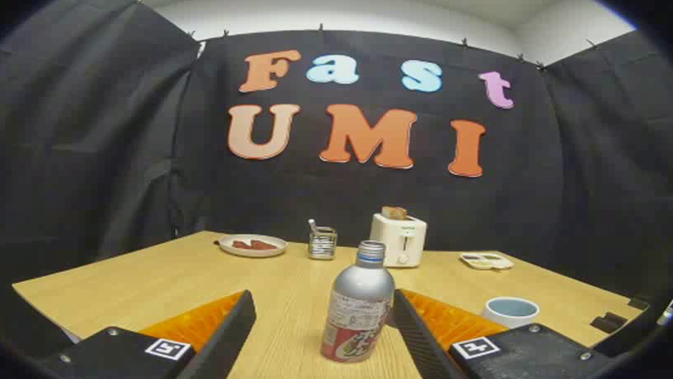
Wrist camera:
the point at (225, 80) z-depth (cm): 90.6
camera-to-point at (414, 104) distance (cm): 87.2
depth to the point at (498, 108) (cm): 85.3
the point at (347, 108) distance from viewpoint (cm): 88.3
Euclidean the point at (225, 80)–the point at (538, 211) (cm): 133.1
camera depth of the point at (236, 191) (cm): 89.8
